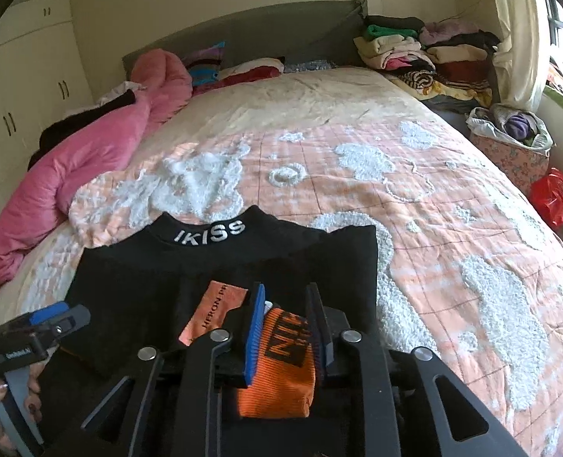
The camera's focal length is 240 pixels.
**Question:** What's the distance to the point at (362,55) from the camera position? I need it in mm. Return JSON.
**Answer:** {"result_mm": 1299}

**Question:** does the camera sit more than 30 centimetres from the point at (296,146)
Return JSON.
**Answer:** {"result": true}

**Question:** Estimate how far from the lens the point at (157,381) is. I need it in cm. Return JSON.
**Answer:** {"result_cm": 5.6}

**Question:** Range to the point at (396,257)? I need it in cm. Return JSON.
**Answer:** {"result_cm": 22.3}

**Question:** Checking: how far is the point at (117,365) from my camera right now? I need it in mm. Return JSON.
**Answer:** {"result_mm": 154}

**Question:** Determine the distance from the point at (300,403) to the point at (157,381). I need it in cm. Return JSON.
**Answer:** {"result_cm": 10.9}

